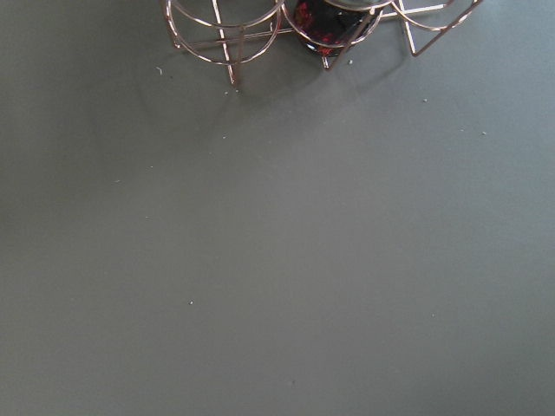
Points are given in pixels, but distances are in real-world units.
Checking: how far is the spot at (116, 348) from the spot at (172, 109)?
8.3 in
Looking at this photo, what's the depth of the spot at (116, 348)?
13.6 in
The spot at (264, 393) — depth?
13.9 in
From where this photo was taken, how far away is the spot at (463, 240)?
14.4 in
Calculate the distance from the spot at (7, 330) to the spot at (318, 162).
11.9 in
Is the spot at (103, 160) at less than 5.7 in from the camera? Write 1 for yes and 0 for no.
0
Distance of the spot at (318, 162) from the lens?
14.1 in
